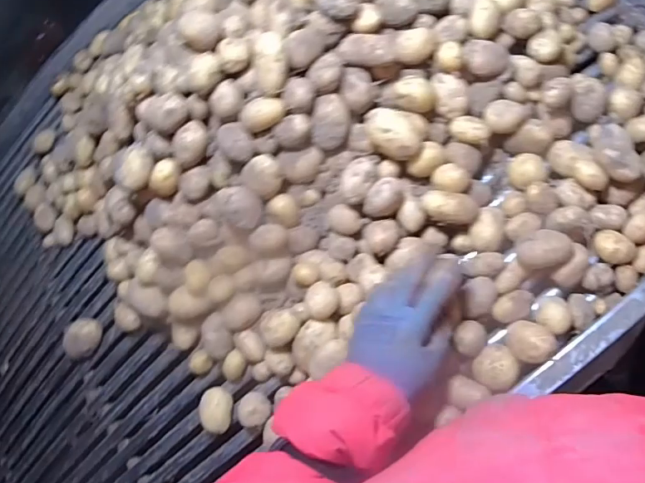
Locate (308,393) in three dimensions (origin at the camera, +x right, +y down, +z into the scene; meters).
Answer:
(-0.014, 0.126, 0.415)

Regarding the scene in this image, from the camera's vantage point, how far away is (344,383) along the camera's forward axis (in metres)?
0.427

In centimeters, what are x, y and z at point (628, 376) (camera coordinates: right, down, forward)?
(56.2, 24.7, 80.1)

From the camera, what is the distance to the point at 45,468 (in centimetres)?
75.2

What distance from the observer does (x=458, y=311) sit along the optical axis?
523 millimetres

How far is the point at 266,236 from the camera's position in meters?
0.571

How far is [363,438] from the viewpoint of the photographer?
0.373m

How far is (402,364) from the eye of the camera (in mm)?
431

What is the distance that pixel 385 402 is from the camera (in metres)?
0.412

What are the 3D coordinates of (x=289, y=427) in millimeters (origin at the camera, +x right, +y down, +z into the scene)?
(-30, 145, 388)

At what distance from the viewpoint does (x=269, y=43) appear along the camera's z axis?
1.677 feet

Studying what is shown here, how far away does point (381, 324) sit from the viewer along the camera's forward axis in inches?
17.77
